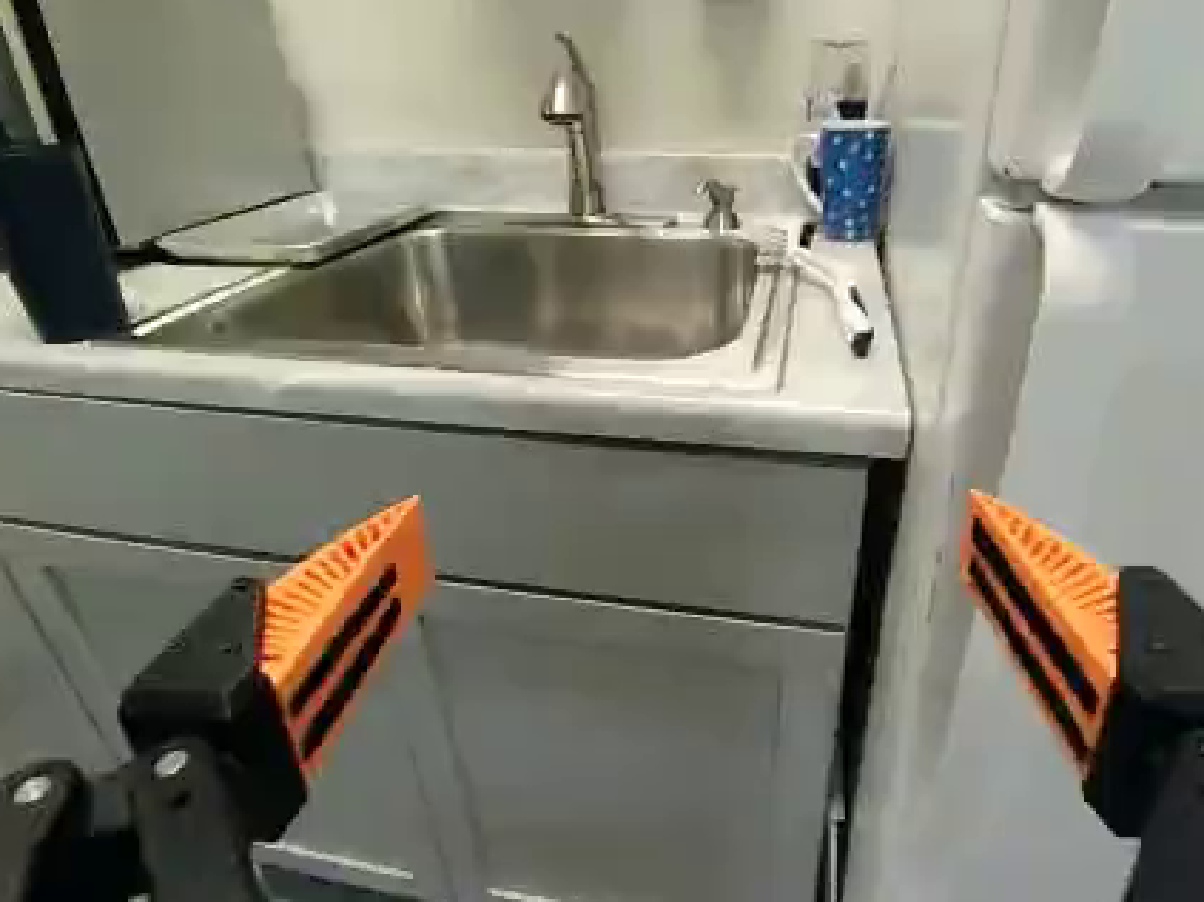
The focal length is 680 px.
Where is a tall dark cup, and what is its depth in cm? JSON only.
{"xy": [46, 246], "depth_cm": 59.2}
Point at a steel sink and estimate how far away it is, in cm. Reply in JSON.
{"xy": [519, 294], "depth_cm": 100.0}
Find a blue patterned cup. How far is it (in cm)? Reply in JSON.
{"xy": [849, 177], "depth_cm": 82.0}
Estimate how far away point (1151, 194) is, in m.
0.266
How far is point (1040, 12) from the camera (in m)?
0.251
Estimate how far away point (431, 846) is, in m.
0.800
